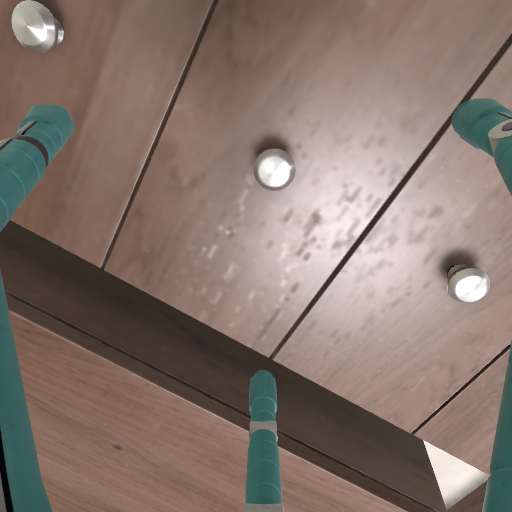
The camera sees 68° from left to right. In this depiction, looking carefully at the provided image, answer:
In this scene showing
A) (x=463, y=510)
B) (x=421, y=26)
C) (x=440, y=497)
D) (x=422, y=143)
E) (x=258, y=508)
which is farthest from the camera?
(x=463, y=510)

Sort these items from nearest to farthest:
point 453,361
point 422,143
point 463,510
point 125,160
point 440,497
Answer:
point 422,143 < point 125,160 < point 453,361 < point 440,497 < point 463,510

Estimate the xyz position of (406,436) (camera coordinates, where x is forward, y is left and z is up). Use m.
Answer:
(0.539, -0.214, -0.257)

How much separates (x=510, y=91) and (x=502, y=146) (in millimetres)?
235

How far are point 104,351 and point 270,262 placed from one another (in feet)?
0.65

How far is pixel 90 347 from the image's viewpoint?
1.283 feet

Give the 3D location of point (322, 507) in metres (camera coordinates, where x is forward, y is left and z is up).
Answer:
(0.442, -0.078, -0.293)

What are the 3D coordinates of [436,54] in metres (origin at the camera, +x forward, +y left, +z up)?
(0.286, -0.136, 0.152)

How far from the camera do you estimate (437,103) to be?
0.980ft

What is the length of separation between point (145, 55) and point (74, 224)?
174mm

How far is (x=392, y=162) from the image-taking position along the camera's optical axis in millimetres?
320

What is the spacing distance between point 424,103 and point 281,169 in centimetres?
12.4

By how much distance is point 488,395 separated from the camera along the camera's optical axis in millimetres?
404

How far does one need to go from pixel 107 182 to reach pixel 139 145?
4.9 centimetres

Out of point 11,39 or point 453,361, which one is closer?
point 11,39

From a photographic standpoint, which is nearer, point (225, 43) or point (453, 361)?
point (225, 43)

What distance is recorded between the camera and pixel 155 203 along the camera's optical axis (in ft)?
1.18

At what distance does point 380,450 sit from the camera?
487 mm

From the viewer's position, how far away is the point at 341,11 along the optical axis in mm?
282

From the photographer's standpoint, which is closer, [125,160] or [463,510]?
[125,160]

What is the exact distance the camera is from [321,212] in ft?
1.13

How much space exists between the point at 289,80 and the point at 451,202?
17.2 centimetres

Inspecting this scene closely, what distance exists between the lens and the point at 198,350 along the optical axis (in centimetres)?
46.6
